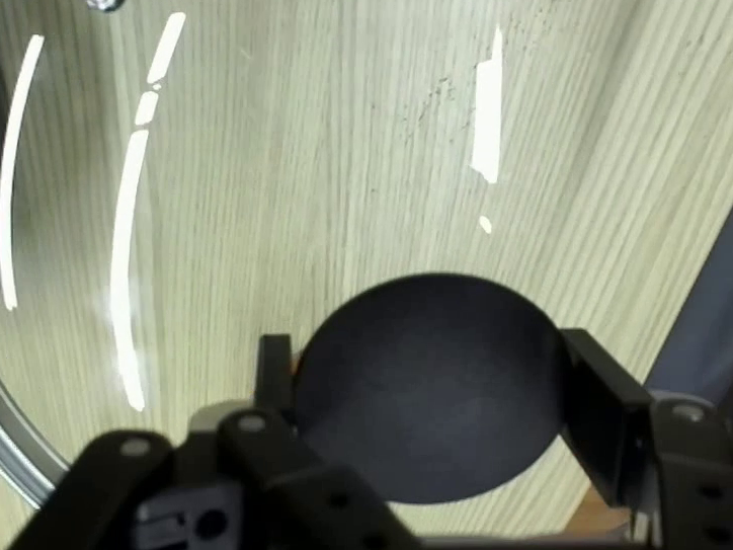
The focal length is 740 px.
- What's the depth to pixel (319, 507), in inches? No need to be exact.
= 4
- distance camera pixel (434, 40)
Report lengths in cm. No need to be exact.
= 31
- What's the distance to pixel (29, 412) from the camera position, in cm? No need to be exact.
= 43
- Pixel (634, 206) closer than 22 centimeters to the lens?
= No
